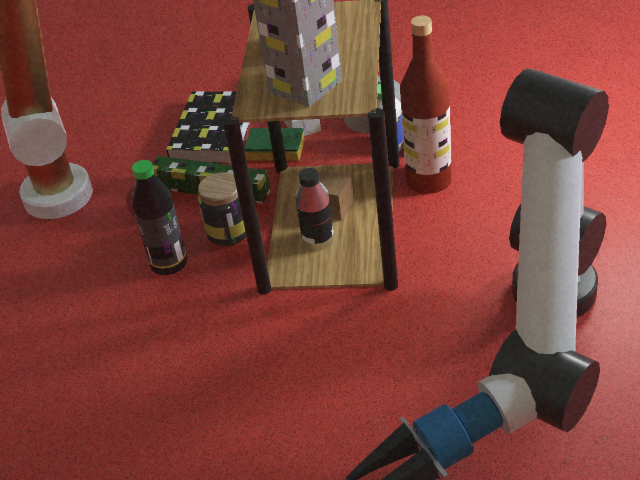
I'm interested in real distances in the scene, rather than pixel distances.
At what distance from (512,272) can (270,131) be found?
47.0cm

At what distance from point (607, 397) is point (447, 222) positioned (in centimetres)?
41.0

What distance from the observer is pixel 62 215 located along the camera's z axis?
1783 millimetres

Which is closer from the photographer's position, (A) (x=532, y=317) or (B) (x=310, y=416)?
(A) (x=532, y=317)

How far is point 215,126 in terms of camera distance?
6.197ft

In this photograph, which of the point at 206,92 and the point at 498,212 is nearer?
the point at 498,212

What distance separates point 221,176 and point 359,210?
0.755ft

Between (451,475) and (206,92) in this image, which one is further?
(206,92)

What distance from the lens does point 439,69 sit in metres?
1.612

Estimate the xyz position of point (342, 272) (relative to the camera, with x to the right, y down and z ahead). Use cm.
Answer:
(3.4, 4.9, 161.2)

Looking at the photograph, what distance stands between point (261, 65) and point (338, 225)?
0.322 metres

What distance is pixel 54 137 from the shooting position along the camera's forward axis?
1.698 m

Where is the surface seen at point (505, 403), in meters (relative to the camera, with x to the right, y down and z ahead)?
(0.214, 0.188, 1.219)

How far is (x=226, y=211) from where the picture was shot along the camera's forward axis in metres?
1.639

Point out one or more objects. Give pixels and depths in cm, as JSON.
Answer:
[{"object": "bottle", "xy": [157, 221], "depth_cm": 158.4}, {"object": "sponge", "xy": [263, 147], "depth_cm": 183.1}]

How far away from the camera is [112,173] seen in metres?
1.867

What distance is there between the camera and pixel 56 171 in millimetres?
1758

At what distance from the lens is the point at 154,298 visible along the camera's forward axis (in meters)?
1.621
